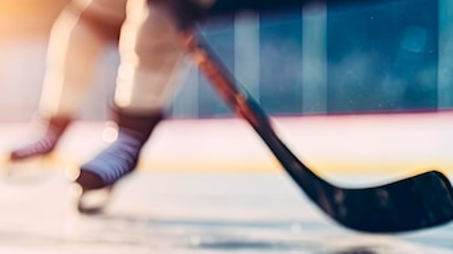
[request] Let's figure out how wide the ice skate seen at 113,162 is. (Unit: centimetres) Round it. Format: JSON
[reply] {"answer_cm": 9}
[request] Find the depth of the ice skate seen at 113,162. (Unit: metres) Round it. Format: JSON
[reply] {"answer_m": 3.08}
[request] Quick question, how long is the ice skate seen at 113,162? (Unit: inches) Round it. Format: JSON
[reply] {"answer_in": 12}
